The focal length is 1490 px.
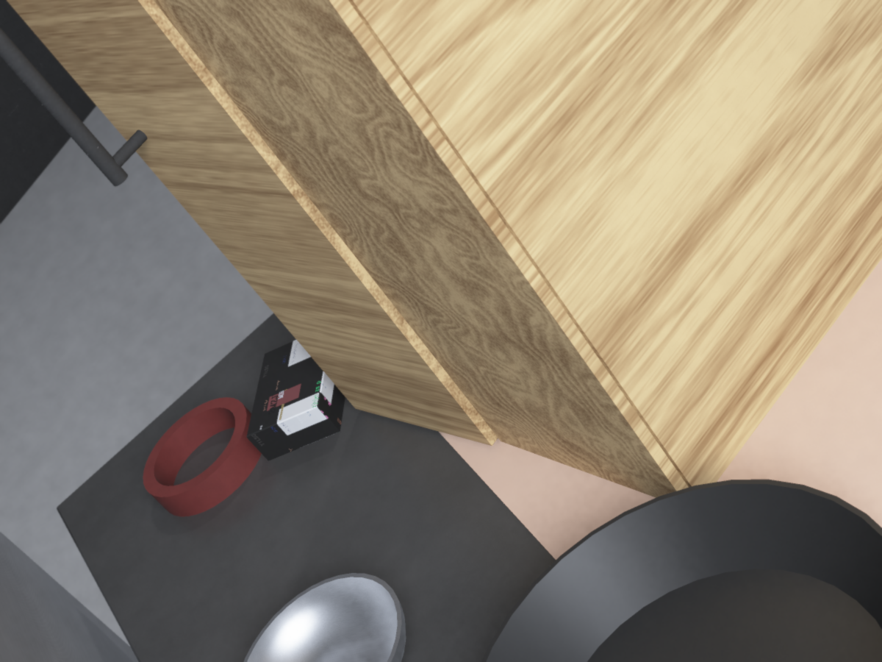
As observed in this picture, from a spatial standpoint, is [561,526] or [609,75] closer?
[609,75]

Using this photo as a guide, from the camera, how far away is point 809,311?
2.835ft

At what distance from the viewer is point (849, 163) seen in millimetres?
863

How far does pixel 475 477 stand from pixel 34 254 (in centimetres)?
309.8

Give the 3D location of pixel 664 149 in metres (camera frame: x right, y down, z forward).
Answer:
(0.116, -0.094, 0.773)

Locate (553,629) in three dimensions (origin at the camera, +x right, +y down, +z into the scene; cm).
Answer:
(6.0, 15.9, 79.3)

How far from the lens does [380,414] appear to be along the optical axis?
3.471 feet

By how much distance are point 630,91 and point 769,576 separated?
25.8 centimetres

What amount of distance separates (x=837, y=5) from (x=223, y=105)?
346mm

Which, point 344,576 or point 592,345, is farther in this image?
point 344,576

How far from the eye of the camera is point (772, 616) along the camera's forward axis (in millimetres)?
749

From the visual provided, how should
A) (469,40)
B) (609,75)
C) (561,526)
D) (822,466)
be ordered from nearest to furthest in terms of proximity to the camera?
(469,40), (609,75), (822,466), (561,526)

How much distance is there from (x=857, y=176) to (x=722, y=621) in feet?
0.92

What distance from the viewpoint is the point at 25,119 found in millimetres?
4226

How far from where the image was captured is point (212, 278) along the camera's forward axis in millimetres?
3204

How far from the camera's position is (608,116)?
74.6cm

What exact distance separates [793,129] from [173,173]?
0.38 m

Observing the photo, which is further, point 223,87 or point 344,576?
point 344,576

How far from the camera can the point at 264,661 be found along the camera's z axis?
2.995 ft

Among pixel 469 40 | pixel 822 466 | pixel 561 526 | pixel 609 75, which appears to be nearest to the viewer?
pixel 469 40

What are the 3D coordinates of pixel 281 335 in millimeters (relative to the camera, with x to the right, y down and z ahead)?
(-131, 3, 1224)

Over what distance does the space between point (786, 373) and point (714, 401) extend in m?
0.06

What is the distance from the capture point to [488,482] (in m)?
0.95
